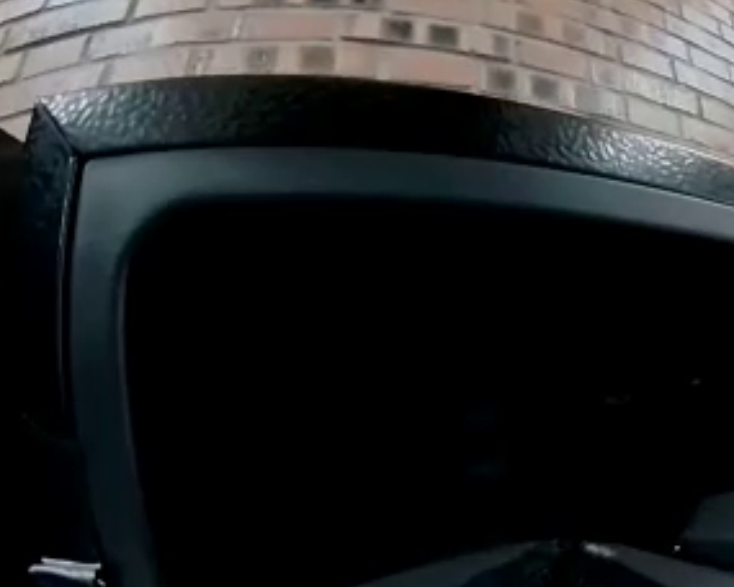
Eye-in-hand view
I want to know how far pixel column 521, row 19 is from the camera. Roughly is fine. 0.50m.
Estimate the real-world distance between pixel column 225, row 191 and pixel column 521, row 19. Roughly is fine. 0.61m.
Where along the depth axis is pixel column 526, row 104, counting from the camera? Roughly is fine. 0.09m.
